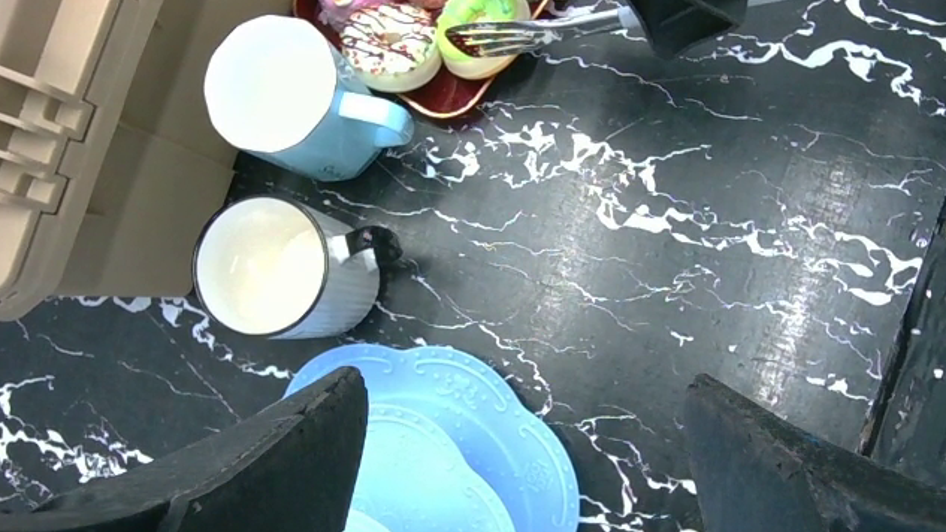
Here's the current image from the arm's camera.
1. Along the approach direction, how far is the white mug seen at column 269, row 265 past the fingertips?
That'd be 0.185 m.
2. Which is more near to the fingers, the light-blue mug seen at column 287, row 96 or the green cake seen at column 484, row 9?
The light-blue mug is nearest.
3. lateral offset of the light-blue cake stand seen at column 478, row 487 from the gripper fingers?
Close to 0.026 m left.
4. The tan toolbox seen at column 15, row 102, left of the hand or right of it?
It's left for the tan toolbox seen at column 15, row 102.
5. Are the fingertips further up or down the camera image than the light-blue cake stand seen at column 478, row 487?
In the camera image, the fingertips appear further up.
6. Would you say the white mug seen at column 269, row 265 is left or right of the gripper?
Easy: left.
